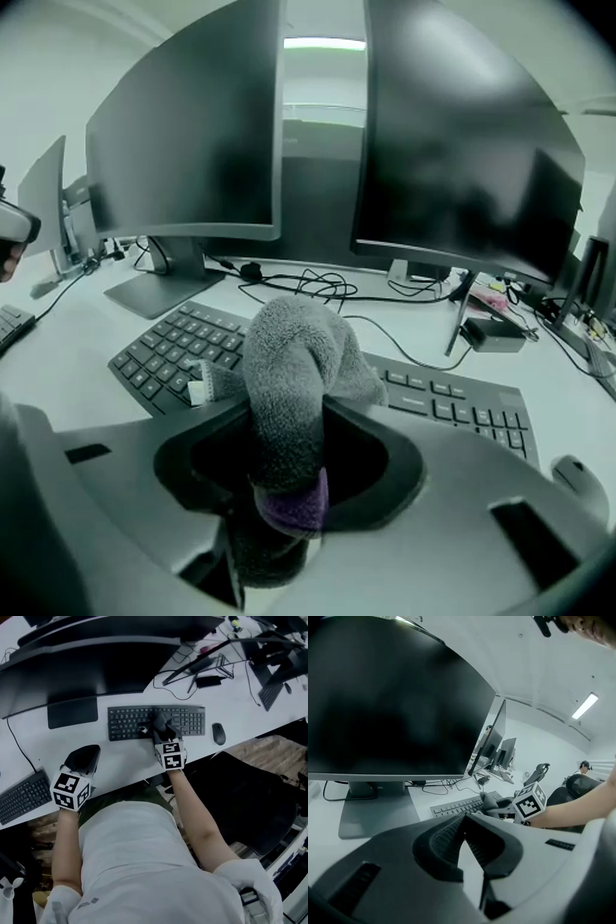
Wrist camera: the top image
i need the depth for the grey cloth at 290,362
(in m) 0.083 meters
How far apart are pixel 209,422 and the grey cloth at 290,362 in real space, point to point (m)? 0.043 meters
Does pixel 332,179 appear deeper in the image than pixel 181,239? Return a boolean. true
